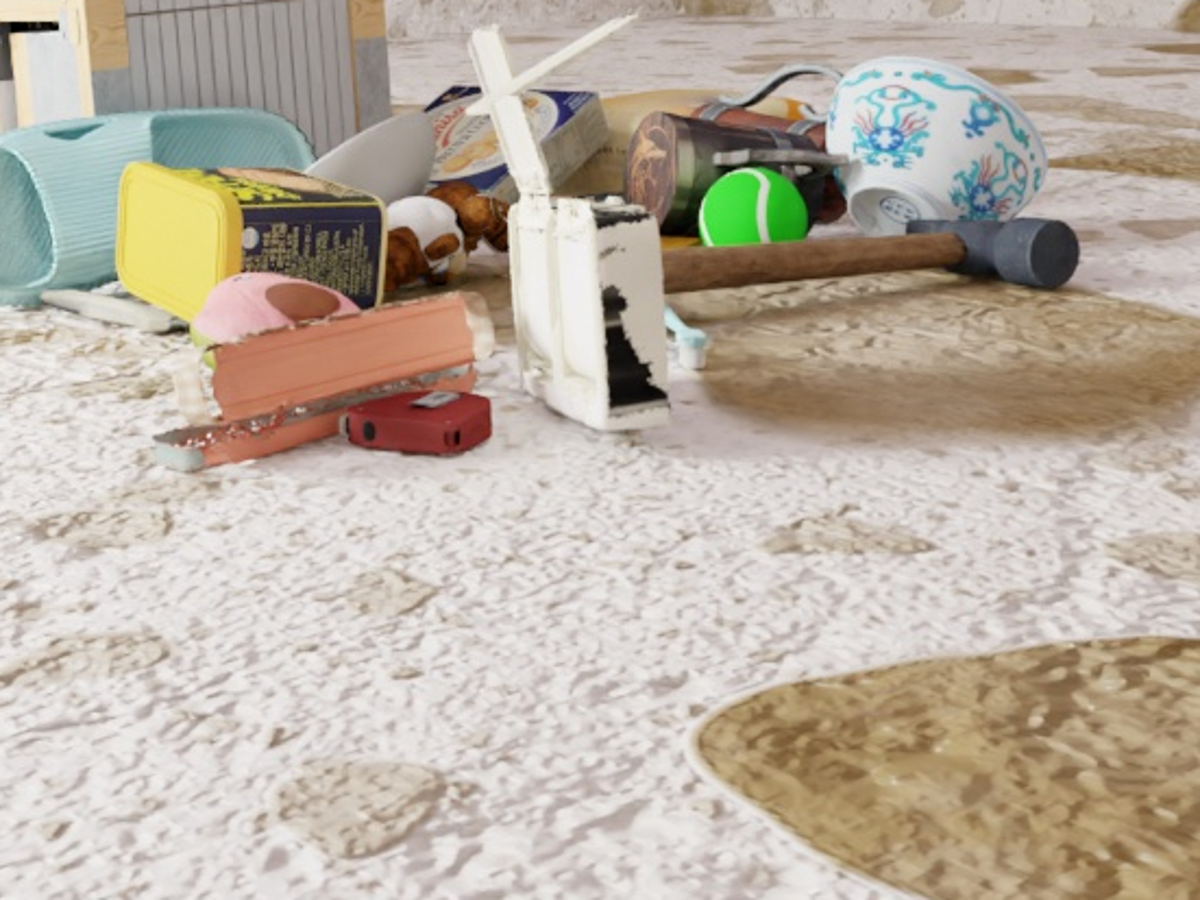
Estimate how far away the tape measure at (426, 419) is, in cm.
87.9
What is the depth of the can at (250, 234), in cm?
112.6
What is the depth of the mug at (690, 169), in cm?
129.0
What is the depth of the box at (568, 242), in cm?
89.0
